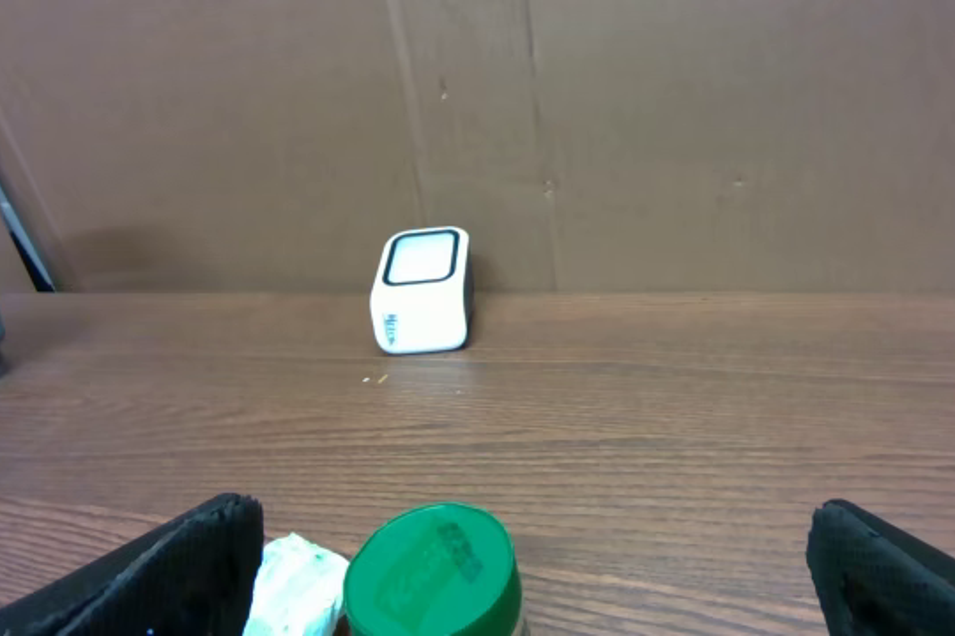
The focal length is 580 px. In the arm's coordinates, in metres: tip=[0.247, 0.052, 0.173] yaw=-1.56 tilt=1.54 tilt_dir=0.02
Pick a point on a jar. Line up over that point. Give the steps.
Jar: pixel (430, 583)
Spot straight below the gripper: below the image
Offset right in the image ≈ -0.051 m
Offset up in the image ≈ 0.077 m
Image right, in the arm's axes = (cos(yaw), sin(yaw)) = (cos(-1.56), sin(-1.56)) = (0.011, -1.000)
Image up, in the arm's axes = (-sin(yaw), cos(yaw)) = (1.000, 0.011)
Move = offset right × image right + offset up × image up = -0.051 × (0.011, -1.000) + 0.077 × (1.000, 0.011) = (0.076, 0.052) m
Goal = tip + move = (0.247, 0.052) + (0.076, 0.052) = (0.323, 0.104) m
Distance to move = √(0.076² + 0.052²) = 0.092 m
Lined up to begin with (within 0.02 m)? 0.092 ≥ 0.02, so no
